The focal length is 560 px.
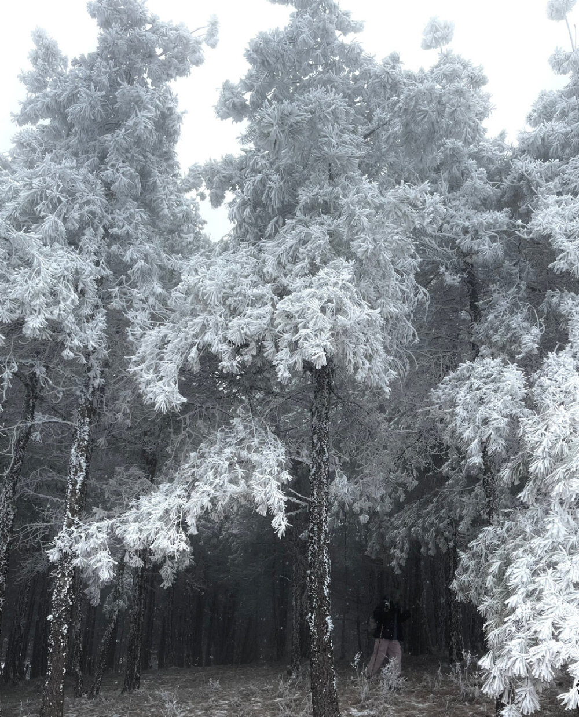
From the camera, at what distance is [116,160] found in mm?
9148

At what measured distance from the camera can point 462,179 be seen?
973cm

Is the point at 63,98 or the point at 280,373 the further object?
the point at 63,98

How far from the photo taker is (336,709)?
670 cm

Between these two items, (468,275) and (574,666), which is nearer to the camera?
(574,666)

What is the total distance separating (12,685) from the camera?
16312 mm

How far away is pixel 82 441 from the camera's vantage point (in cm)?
863

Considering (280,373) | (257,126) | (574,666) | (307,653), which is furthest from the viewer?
(307,653)

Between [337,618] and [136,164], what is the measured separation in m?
22.0

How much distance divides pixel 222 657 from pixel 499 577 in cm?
2256

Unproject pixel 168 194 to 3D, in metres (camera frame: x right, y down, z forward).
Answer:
(-2.06, -2.78, 9.52)

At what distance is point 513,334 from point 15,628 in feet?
54.5

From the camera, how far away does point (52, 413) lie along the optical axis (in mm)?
11836

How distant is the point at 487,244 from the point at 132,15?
7243 mm

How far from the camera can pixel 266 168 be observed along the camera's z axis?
324 inches

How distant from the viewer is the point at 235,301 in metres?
7.31

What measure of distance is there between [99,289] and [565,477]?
22.3ft

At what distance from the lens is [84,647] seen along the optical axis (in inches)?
839

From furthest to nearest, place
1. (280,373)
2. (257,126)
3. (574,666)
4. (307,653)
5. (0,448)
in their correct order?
(307,653), (0,448), (257,126), (280,373), (574,666)

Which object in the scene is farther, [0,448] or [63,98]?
[0,448]

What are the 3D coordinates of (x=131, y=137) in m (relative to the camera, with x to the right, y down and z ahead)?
(-2.61, -3.66, 9.27)

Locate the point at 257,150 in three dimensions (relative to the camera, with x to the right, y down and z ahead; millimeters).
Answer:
(-475, -3129, 8438)

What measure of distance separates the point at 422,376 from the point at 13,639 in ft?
48.6
